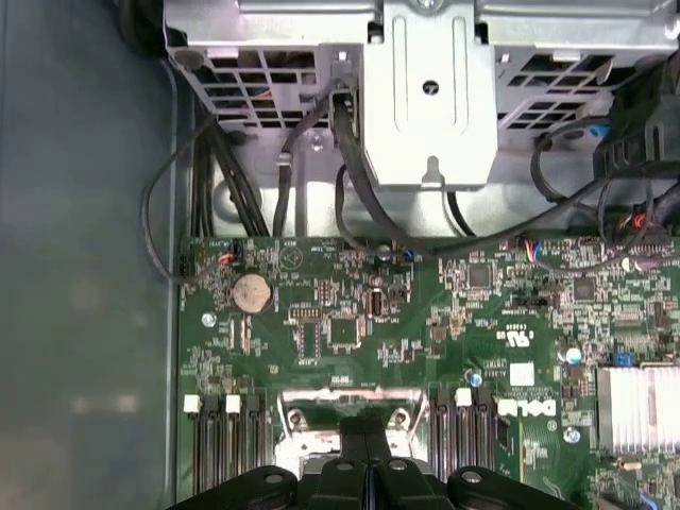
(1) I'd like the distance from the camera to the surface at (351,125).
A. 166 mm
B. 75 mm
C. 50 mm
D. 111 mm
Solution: A
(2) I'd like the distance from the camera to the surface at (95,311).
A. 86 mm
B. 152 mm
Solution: B
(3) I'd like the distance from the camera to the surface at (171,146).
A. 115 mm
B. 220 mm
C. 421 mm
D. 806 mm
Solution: B
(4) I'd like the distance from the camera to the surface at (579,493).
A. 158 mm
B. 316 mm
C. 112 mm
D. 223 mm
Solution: D
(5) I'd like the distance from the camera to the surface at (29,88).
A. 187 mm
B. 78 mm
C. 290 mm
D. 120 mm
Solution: D
